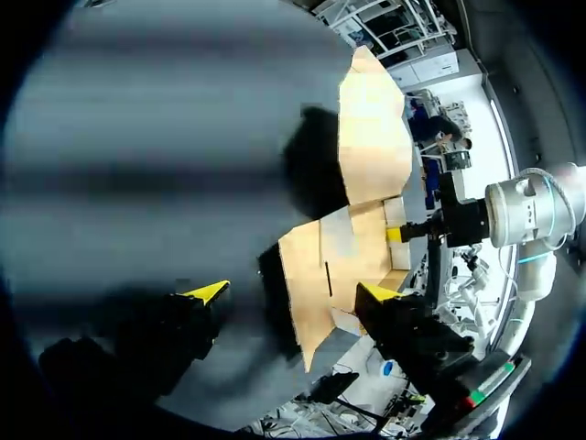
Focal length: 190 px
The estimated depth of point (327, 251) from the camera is 21 centimeters.
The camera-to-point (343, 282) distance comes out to 22 centimeters.
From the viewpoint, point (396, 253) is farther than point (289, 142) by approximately 13 centimeters.
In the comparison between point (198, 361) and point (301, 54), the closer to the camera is point (198, 361).
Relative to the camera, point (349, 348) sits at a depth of 23 centimeters.
